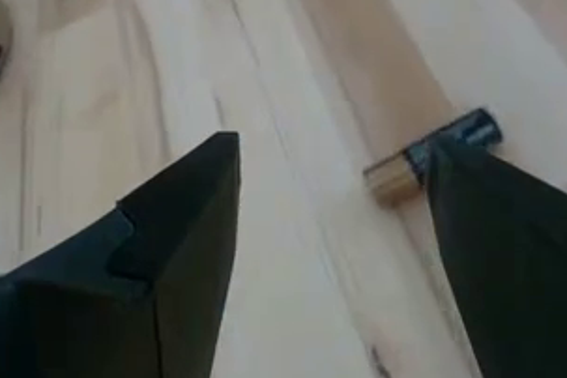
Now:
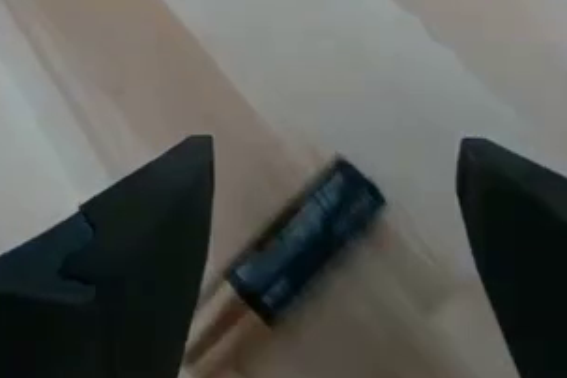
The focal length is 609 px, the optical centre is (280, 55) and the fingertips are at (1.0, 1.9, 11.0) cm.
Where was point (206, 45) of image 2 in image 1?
[413, 36]
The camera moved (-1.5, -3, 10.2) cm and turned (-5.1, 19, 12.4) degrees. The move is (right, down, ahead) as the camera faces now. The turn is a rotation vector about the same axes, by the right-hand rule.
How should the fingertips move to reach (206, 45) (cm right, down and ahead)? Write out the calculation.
In image 1: (413, 36)
Lens distortion: small
With the camera's turn undone = (413, 36) rotated by (5.1, -19, -12.4) degrees = (197, -24)
Shift in y = -24 - 45 = -69 px
Pixels from centre = -24 - 55 = -79 px
Depth = (focal length × move down - pixels from centre × move ahead) / shift = (609 × (-3) - (-79) × 10.2) / (-69) = (-1827 - (-805.8)) / (-69) = -1021.2 / (-69) = 14.8 cm
Right of the camera = (x - centre x) × depth / focal length = (206 - 280) × 14.8 / 609 = -1.8 cm
Down from the camera = (y - centre y) × depth / focal length = (45 - 55) × 14.8 / 609 = -0.2 cm
Offset = (right, down, depth) - fingertips = (-1.8, -0.2, 14.8) - (1.0, 1.9, 11.0) = (-2.8, -2.1, 3.8) cm
Would closing now pinch that exact spot? no
